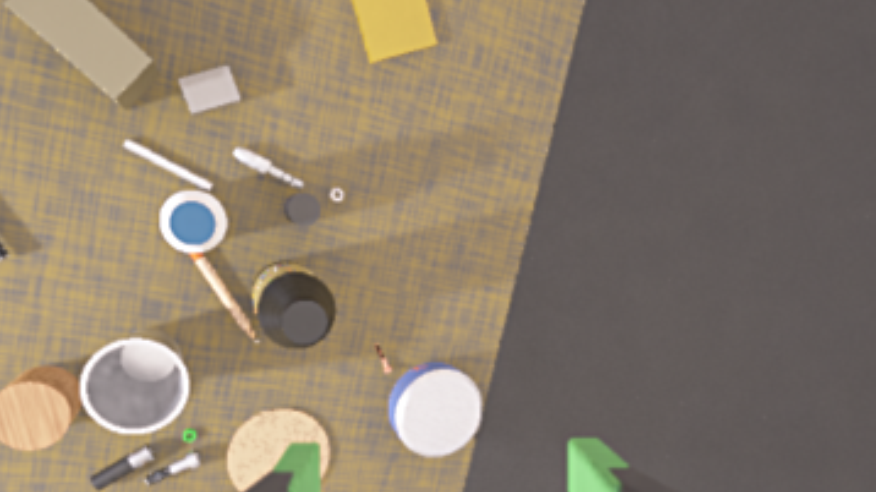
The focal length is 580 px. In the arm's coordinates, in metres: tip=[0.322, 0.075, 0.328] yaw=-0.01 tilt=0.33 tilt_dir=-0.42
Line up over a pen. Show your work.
Pen: at (223, 292)
Going straight down, the gripper lands at: (314, 311)
Gap right in the picture ~ -0.058 m
Gap up in the picture ~ -0.003 m
Picture right, in the arm's axes = (cos(yaw), sin(yaw)) = (cos(-0.01), sin(-0.01)) = (1.000, -0.010)
Picture up, in the arm's axes = (-sin(yaw), cos(yaw)) = (0.010, 1.000)
Move = gap right * picture right + gap up * picture up = -0.058 * (1.000, -0.010) + (-0.003) * (0.010, 1.000) = (-0.058, -0.002) m
Target = tip + move = (0.322, 0.075) + (-0.058, -0.002) = (0.264, 0.073) m
Length of the move = sqrt((-0.058)**2 + (-0.002)**2) = 0.058 m
Lined up to begin with (within 0.02 m)? 0.058 >= 0.02, so no
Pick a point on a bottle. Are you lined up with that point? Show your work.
Bottle: at (292, 304)
Going straight down, the gripper lands at: (314, 311)
Gap right in the picture ~ -0.015 m
Gap up in the picture ~ 0.005 m
Picture right, in the arm's axes = (cos(yaw), sin(yaw)) = (cos(-0.01), sin(-0.01)) = (1.000, -0.010)
Picture up, in the arm's axes = (-sin(yaw), cos(yaw)) = (0.010, 1.000)
Move = gap right * picture right + gap up * picture up = -0.015 * (1.000, -0.010) + 0.005 * (0.010, 1.000) = (-0.015, 0.005) m
Target = tip + move = (0.322, 0.075) + (-0.015, 0.005) = (0.307, 0.080) m
Length of the move = sqrt((-0.015)**2 + 0.005**2) = 0.016 m
Lined up (within 0.02 m)? 0.016 < 0.02, so yes
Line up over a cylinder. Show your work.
Cylinder: at (302, 209)
Going straight down, the gripper lands at: (314, 311)
Gap right in the picture ~ 0.006 m (measured parallel to the ground, though from here the point appears left of the landing spot)
Gap up in the picture ~ 0.065 m
Picture right, in the arm's axes = (cos(yaw), sin(yaw)) = (cos(-0.01), sin(-0.01)) = (1.000, -0.010)
Picture up, in the arm's axes = (-sin(yaw), cos(yaw)) = (0.010, 1.000)
Move = gap right * picture right + gap up * picture up = 0.006 * (1.000, -0.010) + 0.065 * (0.010, 1.000) = (0.007, 0.065) m
Target = tip + move = (0.322, 0.075) + (0.007, 0.065) = (0.329, 0.140) m
Length of the move = sqrt(0.007**2 + 0.065**2) = 0.065 m
Lined up to begin with (within 0.02 m)? 0.065 >= 0.02, so no
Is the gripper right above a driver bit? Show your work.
Driver bit: at (167, 165)
Going straight down, the gripper lands at: (314, 311)
Gap right in the picture ~ -0.093 m
Gap up in the picture ~ 0.100 m
Picture right, in the arm's axes = (cos(yaw), sin(yaw)) = (cos(-0.01), sin(-0.01)) = (1.000, -0.010)
Picture up, in the arm's axes = (-sin(yaw), cos(yaw)) = (0.010, 1.000)
Move = gap right * picture right + gap up * picture up = -0.093 * (1.000, -0.010) + 0.100 * (0.010, 1.000) = (-0.092, 0.101) m
Target = tip + move = (0.322, 0.075) + (-0.092, 0.101) = (0.230, 0.176) m
Length of the move = sqrt((-0.092)**2 + 0.101**2) = 0.137 m
Lined up (within 0.02 m)? 0.137 >= 0.02, so no
